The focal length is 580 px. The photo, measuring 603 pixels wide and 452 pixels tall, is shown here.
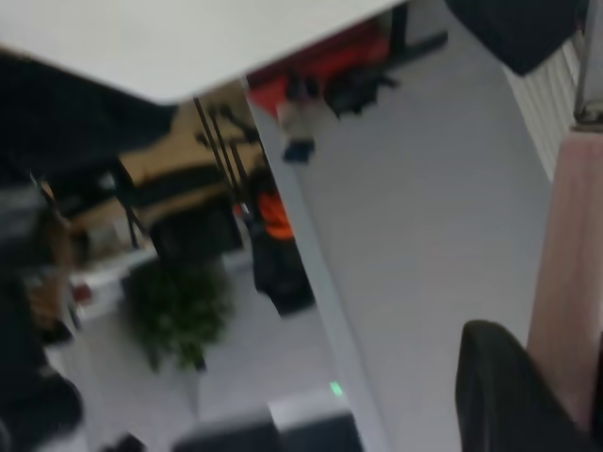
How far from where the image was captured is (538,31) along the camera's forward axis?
999 mm

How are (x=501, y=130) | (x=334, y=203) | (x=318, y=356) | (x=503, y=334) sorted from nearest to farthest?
(x=503, y=334) → (x=501, y=130) → (x=334, y=203) → (x=318, y=356)

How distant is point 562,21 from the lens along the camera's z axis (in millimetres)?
964

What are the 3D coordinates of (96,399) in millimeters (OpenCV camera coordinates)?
(-1412, 1120, 3896)

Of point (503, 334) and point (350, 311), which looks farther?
point (350, 311)

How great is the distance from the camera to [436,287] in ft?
4.768

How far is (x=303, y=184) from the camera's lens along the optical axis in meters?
1.554

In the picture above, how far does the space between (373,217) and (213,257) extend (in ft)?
5.918

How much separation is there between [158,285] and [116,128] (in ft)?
12.331

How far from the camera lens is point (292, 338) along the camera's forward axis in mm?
4391

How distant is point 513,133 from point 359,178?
38.6cm

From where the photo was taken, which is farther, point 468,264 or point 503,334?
point 468,264

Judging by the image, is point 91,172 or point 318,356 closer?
point 91,172

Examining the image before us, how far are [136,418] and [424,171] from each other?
3.765 metres

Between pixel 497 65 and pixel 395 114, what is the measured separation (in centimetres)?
25.9

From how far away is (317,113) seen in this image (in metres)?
1.516

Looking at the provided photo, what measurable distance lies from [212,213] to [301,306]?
2.597ft

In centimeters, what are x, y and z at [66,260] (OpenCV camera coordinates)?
(-70.0, 8.1, 168.9)

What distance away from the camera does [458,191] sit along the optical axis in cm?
142.1

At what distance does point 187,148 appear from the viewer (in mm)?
2942

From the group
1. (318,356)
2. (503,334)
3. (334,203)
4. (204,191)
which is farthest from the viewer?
(318,356)

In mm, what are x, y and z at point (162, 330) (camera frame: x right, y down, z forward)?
(-1198, 806, 4782)

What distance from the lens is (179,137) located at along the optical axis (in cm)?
286.1
